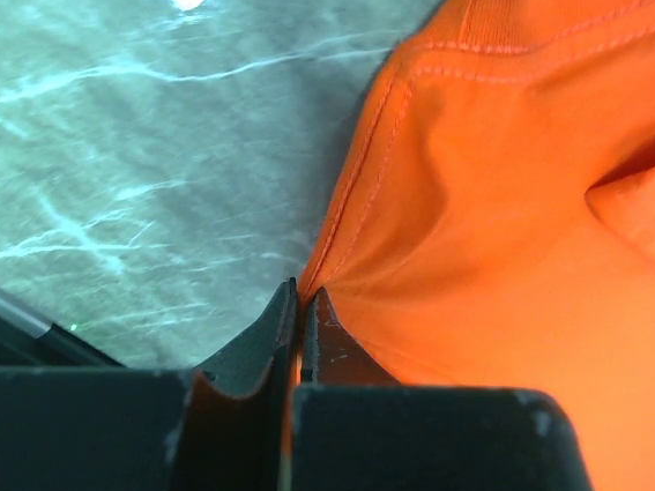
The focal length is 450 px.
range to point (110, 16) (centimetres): 13.2
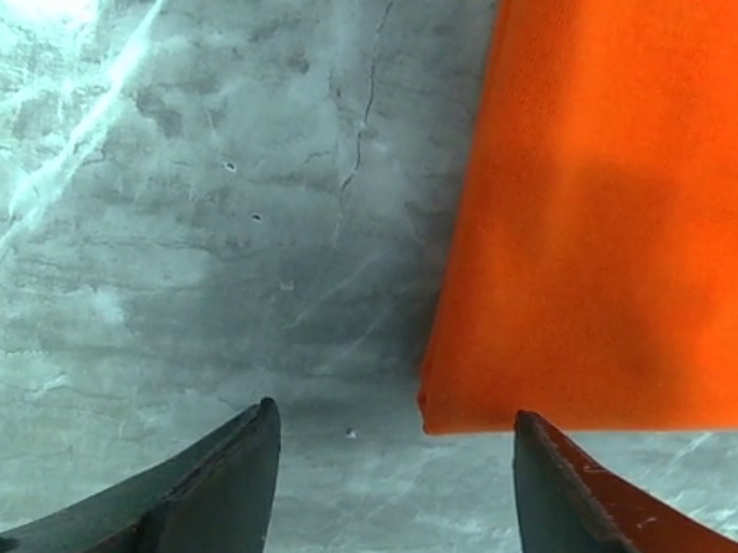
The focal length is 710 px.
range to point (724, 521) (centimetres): 20.2
